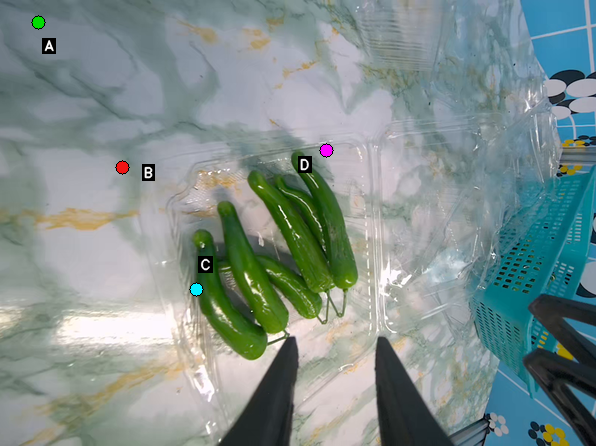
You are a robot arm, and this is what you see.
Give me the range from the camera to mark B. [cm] 15.3 cm.
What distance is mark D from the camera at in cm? 21.5 cm.
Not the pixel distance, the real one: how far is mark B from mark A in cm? 6.5 cm.
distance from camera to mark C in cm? 18.8 cm.
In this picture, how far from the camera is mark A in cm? 12.7 cm.
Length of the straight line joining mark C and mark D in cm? 14.4 cm.
